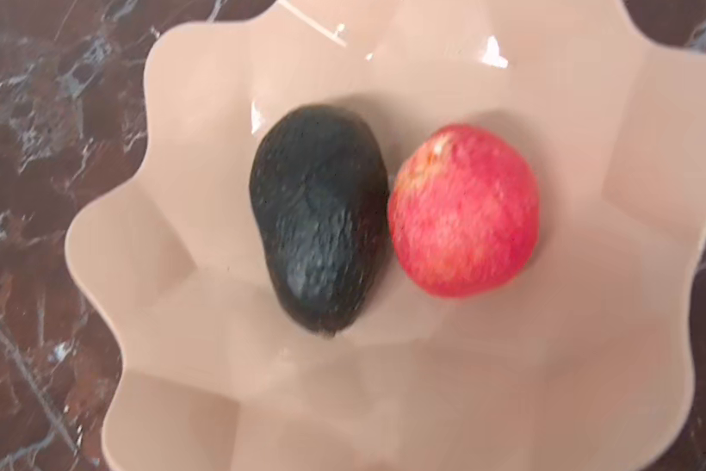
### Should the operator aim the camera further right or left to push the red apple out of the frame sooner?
left

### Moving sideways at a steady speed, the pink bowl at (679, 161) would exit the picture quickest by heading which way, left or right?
right

